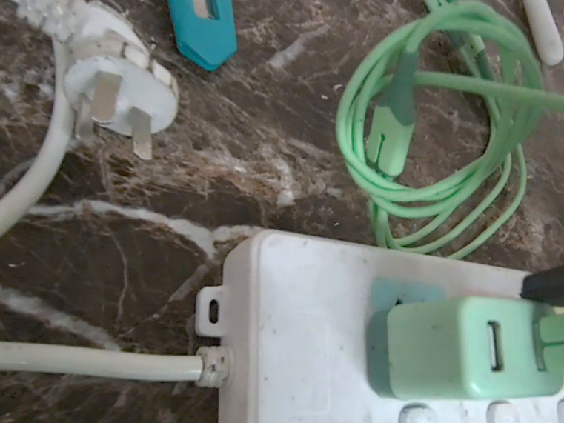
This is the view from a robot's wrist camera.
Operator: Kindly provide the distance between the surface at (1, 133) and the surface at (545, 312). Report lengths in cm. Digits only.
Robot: 16.9
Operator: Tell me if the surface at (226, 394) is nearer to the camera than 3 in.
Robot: no
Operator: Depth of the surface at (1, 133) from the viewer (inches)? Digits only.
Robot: 6.4
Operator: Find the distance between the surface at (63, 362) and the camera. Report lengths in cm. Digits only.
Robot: 14.1
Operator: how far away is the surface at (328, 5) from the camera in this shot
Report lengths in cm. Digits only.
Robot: 24.2
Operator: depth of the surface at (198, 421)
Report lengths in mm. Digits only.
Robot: 160
